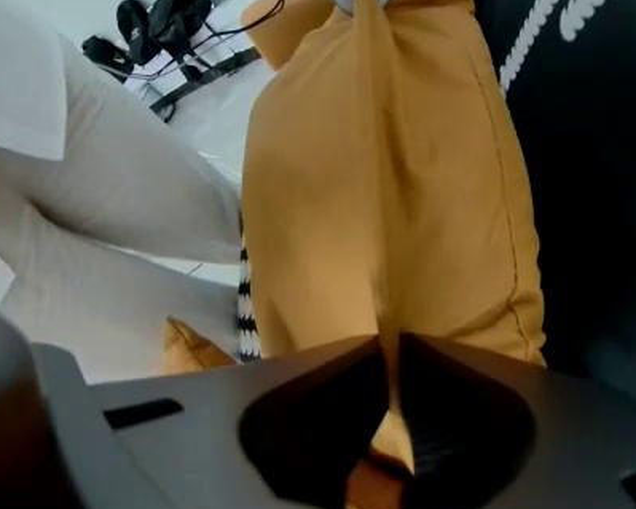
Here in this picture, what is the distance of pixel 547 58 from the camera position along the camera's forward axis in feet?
0.503

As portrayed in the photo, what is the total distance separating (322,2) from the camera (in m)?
0.368

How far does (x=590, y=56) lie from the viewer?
90 millimetres

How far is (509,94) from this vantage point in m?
0.258

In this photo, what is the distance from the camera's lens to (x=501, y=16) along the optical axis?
8.53 inches

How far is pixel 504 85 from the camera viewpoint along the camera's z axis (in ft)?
0.869

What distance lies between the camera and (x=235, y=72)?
3.994 feet

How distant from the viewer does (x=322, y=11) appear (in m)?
0.390

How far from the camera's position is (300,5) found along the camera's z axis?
0.385 m
